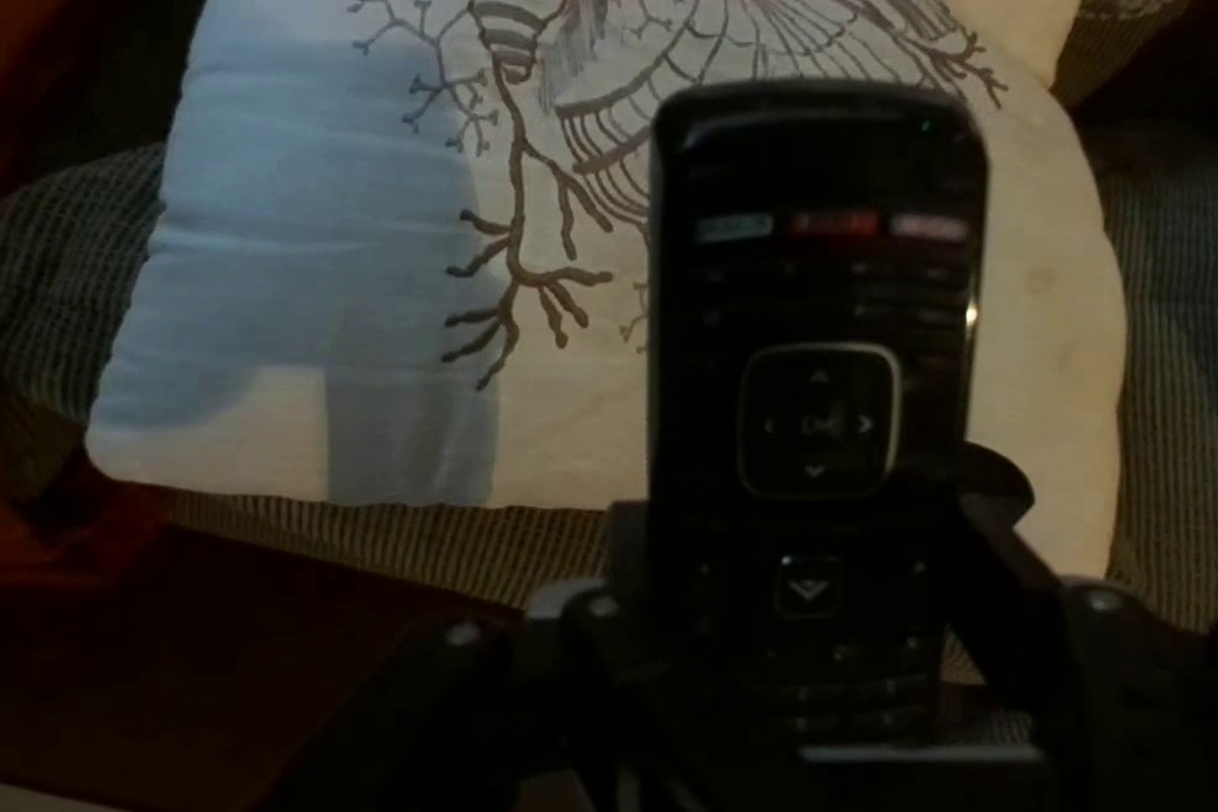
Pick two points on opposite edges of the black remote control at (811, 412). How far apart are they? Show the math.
Actual size ≈ 5.4 cm
Opposite edges: (649, 410), (964, 414)
Size in the image = √((964 − 649)² + (414 − 410)²) = 315 px
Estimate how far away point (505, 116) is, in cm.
31.7
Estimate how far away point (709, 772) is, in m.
0.085
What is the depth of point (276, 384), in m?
0.310
